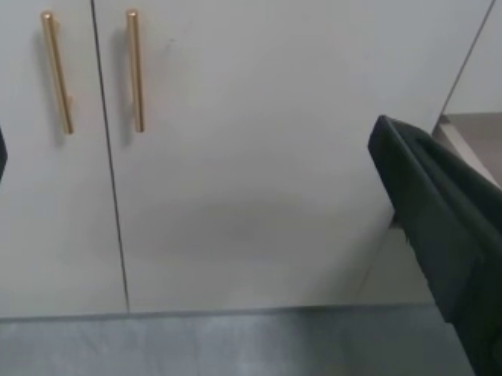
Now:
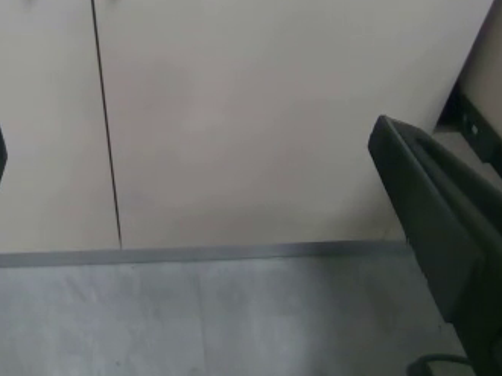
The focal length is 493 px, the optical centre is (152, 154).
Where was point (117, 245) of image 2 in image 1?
[124, 308]
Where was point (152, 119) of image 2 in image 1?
[156, 222]
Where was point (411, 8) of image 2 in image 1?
[363, 147]
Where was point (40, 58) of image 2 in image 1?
[65, 183]
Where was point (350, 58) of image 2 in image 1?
[316, 180]
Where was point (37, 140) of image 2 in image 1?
[60, 238]
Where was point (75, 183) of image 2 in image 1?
[91, 266]
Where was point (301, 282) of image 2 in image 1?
[285, 335]
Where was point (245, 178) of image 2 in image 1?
[234, 262]
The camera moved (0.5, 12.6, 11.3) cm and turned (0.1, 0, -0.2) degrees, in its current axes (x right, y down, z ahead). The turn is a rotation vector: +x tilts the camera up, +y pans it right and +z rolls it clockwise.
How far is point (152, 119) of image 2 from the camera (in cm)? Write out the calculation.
Same point in image 1: (156, 222)
Lens distortion: small
Corrected for the turn = (156, 222) rotated by (-0.1, 0, 0.2) degrees = (156, 223)
Parallax in y = 223 - 119 = 104 px
Pixels from centre = 223 - 154 = 69 px
Depth = (focal length × move down - pixels from centre × move ahead) / parallax = (493 × 12.6 - 69 × 11.3) / 104 = (6211.8 - 779.7) / 104 = 5432.1 / 104 = 52.2 cm
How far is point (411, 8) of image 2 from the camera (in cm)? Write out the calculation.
Same point in image 1: (363, 147)
Lens distortion: small
Corrected for the turn = (363, 147) rotated by (-0.1, 0, 0.2) degrees = (363, 149)
Parallax in y = 149 - 8 = 141 px
Pixels from centre = 149 - 154 = -5 px
Depth = (focal length × move down - pixels from centre × move ahead) / parallax = (493 × 12.6 - (-5) × 11.3) / 141 = (6211.8 - (-56.5)) / 141 = 6268.3 / 141 = 44.5 cm
